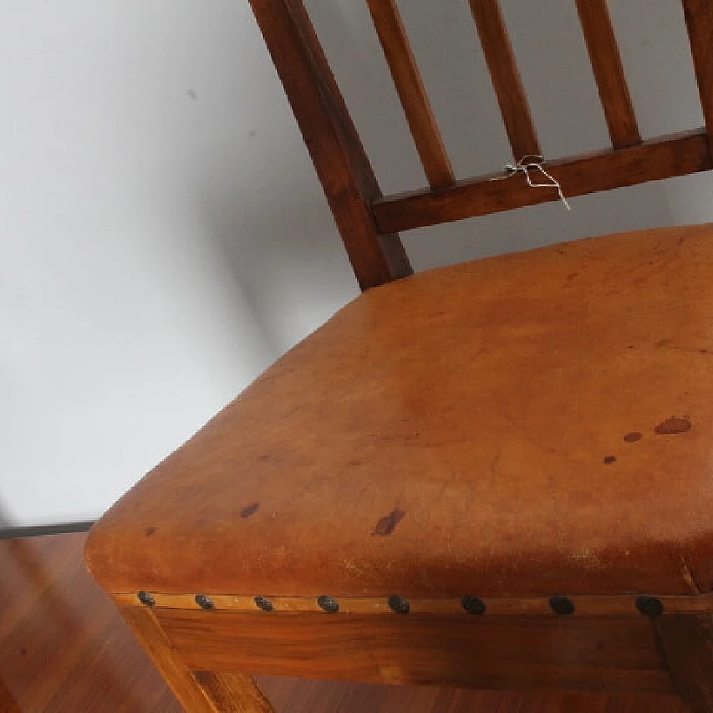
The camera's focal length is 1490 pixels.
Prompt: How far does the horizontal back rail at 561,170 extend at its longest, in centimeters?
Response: Roughly 28.2 cm.

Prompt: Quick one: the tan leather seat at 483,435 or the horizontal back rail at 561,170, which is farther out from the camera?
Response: The horizontal back rail.

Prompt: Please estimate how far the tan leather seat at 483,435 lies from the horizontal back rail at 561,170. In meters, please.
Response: Roughly 0.337 m.

